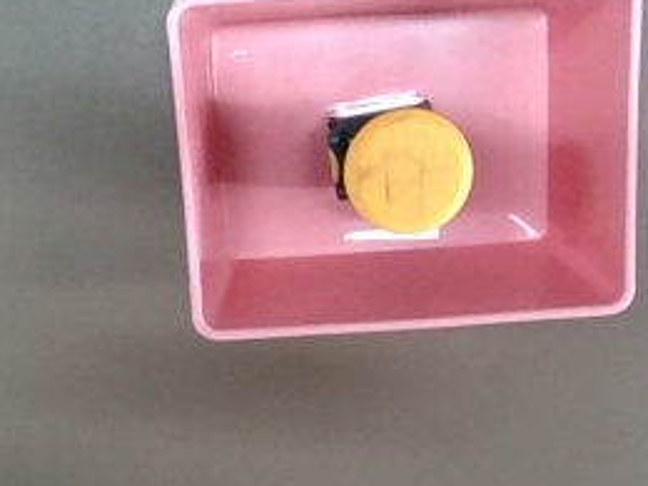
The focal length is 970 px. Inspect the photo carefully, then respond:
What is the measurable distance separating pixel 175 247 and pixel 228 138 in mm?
48

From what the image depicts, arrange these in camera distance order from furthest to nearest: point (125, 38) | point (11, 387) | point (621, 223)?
point (11, 387), point (125, 38), point (621, 223)

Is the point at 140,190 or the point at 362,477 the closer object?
the point at 140,190

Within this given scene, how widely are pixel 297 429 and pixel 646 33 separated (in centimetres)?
20.5

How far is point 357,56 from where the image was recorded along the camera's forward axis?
36.1 cm

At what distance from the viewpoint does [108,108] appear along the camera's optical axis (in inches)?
14.18

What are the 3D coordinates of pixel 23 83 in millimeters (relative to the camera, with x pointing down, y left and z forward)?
(-60, 112, 356)

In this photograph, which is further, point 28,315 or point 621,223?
point 28,315

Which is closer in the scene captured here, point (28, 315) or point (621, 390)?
point (28, 315)

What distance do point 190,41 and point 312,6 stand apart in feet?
0.135

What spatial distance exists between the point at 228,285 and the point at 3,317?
96 millimetres

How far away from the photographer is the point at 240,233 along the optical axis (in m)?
0.373

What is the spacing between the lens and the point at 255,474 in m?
0.397

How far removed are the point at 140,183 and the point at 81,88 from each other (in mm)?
42

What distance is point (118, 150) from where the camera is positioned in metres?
0.364

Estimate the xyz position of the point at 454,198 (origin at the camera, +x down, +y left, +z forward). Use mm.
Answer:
(-14, -39, 295)

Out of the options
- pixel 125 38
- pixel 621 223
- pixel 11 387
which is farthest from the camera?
pixel 11 387

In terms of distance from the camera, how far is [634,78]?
303 mm

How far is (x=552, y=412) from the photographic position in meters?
0.400

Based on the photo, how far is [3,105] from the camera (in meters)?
0.357

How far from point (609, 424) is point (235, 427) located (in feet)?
0.506

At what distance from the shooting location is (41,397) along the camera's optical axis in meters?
0.383

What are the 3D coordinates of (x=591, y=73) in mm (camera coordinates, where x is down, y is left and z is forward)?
(-57, -90, 331)
